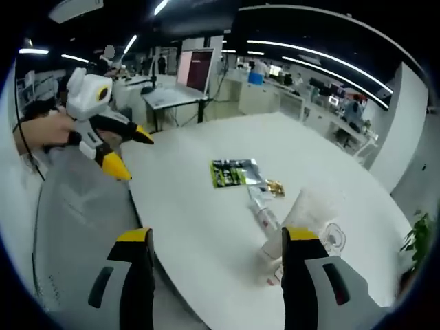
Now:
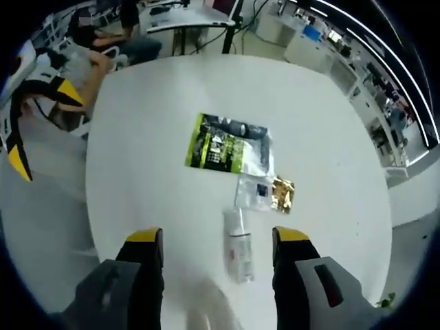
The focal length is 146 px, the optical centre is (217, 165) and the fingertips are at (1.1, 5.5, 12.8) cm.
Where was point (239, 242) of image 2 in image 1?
[265, 212]
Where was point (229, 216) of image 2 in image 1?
[253, 207]
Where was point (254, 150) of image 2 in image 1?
[248, 172]
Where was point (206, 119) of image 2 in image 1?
[215, 163]
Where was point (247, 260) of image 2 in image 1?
[275, 220]
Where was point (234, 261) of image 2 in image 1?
[268, 224]
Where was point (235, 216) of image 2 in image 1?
[256, 205]
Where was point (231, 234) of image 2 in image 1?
[257, 213]
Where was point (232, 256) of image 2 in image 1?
[265, 224]
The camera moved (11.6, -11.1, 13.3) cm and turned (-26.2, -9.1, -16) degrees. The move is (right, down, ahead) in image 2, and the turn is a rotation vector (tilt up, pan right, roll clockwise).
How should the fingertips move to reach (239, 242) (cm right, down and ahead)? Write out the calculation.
Match in image 1: (265, 212)
Lens distortion: large, but it mostly cancels out here
Without the rotation = (265, 212) rotated by (26.2, 9.1, 16) degrees = (283, 160)
Parallax in y = 160 - 242 = -82 px
Pixels from centre = 160 - 165 = -5 px
Depth = (focal length * move down - pixels from centre * move ahead) / parallax = (146 * (-11.1) - (-5) * 13.3) / (-82) = (-1620.6 - (-66.5)) / (-82) = -1554.1 / (-82) = 19.0 cm
Right of the camera ≈ 3.2 cm
Down from the camera ≈ 11.1 cm
Offset = (right, down, depth) - fingertips = (3.2, 11.1, 19.0) - (1.1, 5.5, 12.8) = (2.1, 5.6, 6.2) cm
Would the fingertips close on that exact spot? no
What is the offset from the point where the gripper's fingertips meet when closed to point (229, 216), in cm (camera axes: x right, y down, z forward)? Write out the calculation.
Match in image 1: (253, 207)
Lens distortion: small
Without the rotation = (253, 207) rotated by (26.2, 9.1, 16) degrees = (273, 152)
Parallax in y = 152 - 216 = -64 px
Pixels from centre = 152 - 165 = -13 px
Depth = (focal length * move down - pixels from centre * move ahead) / parallax = (146 * (-11.1) - (-13) * 13.3) / (-64) = (-1620.6 - (-172.9)) / (-64) = -1447.7 / (-64) = 22.6 cm
Right of the camera ≈ 2.0 cm
Down from the camera ≈ 8.3 cm
Offset = (right, down, depth) - fingertips = (2.0, 8.3, 22.6) - (1.1, 5.5, 12.8) = (0.9, 2.8, 9.8) cm
Would the fingertips close on that exact spot? no
